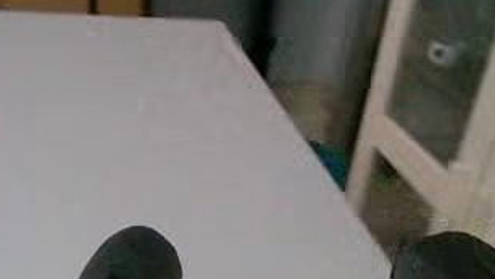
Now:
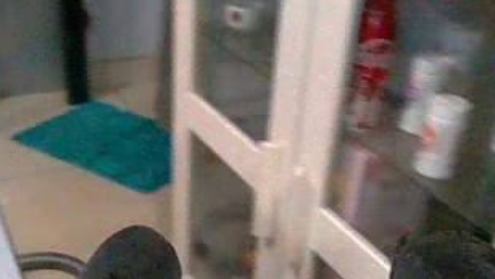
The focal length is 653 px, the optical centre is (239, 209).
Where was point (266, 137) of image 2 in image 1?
[455, 161]
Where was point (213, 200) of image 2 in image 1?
[387, 214]
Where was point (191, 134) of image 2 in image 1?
[375, 152]
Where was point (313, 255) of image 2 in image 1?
hidden
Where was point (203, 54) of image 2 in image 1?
[402, 82]
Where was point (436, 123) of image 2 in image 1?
out of view
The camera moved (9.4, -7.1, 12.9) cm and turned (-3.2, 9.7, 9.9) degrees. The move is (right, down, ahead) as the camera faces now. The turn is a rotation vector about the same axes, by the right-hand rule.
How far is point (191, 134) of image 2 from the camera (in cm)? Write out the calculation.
Same point in image 1: (375, 152)
Lens distortion: small
Corrected for the turn = (375, 152) rotated by (3.2, -9.7, -9.9) degrees = (249, 104)
Disparity in x = 249 - 191 = 58 px
Pixels from centre = 249 - 239 = 10 px
Depth = (focal length × move right - pixels from centre × move ahead) / disparity = (653 × 9.4 - 10 × 12.9) / 58 = (6138.2 - 129) / 58 = 6009.2 / 58 = 103.6 cm
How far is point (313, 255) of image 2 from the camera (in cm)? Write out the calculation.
Same point in image 1: hidden, so can't triangulate
Depth ≈ 81.4 cm
